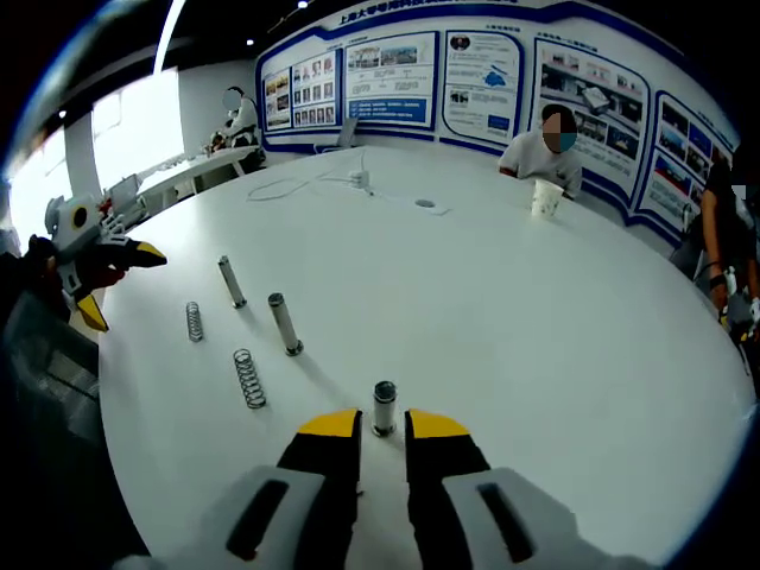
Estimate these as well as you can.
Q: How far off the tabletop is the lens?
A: The camera is at 6.6 inches.
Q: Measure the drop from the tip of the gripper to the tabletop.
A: I'd estimate 1.5 inches.
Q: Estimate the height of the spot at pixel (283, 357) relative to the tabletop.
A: It's 0.0 inches up.
